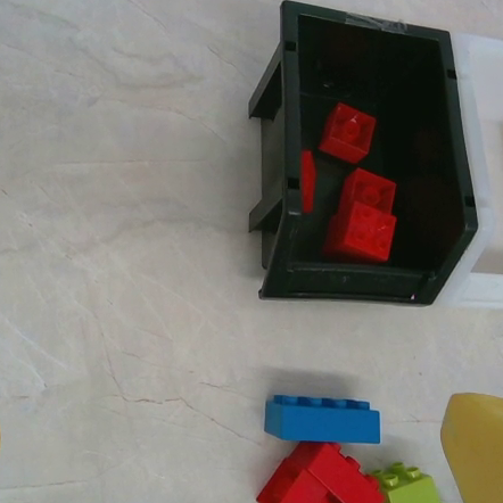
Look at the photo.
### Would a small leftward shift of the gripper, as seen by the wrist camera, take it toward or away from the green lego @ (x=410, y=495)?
away from

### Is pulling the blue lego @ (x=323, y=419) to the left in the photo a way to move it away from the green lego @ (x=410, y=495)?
yes

